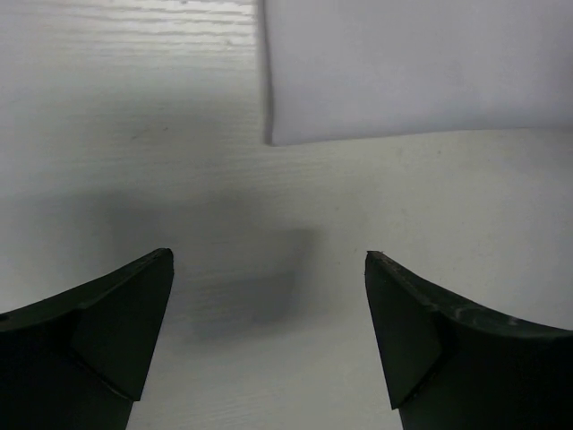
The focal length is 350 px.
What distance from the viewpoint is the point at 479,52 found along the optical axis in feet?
0.569

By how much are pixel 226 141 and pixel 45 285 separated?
110 mm

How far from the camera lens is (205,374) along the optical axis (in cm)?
20.9

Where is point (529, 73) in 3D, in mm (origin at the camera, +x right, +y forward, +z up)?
(133, 185, 77)

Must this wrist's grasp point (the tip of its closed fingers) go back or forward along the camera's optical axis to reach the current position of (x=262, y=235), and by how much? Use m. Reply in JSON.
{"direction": "forward", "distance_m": 0.034}

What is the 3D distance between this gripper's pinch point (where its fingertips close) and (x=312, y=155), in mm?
58

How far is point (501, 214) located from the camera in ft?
0.717

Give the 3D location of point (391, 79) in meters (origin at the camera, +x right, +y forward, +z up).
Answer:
(0.054, 0.168, 0.067)

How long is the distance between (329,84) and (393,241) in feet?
0.318

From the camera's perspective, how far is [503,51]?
0.579ft

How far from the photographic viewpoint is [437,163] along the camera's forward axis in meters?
0.192

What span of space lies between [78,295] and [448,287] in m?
0.217

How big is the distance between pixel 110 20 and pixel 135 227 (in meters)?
0.086

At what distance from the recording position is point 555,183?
22.0 cm

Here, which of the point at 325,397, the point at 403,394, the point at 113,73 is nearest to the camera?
the point at 403,394

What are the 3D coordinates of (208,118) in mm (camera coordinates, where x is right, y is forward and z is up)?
(-32, 155, 44)

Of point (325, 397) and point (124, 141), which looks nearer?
point (124, 141)

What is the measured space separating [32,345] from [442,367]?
85 millimetres

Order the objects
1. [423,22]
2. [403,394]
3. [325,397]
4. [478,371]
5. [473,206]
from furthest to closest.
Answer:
[325,397], [473,206], [423,22], [403,394], [478,371]

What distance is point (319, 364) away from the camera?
22.9 cm

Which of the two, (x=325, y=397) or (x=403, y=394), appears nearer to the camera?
(x=403, y=394)

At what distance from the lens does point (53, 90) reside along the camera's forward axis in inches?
5.39

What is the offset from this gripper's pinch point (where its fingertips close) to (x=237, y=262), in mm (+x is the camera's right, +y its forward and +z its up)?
(-17, 36, -7)

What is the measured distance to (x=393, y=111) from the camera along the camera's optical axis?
0.572 feet

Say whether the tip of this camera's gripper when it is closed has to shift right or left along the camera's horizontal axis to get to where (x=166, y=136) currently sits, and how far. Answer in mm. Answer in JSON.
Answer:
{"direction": "left", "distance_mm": 44}

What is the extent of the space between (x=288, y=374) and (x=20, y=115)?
7.84 inches
